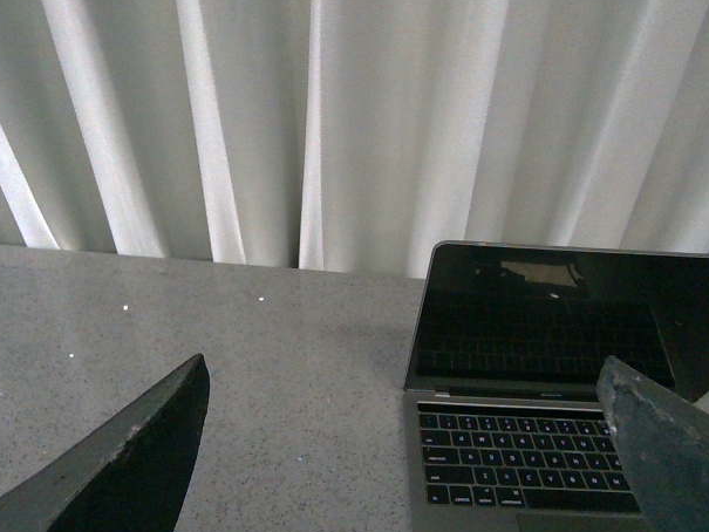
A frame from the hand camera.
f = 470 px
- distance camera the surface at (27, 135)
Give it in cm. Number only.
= 60.4
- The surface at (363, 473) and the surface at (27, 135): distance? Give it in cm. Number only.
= 59.2
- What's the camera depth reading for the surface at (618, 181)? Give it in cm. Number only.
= 56.4
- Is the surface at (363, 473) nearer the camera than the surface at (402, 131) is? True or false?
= true
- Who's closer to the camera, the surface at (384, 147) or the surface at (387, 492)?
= surface at (387, 492)
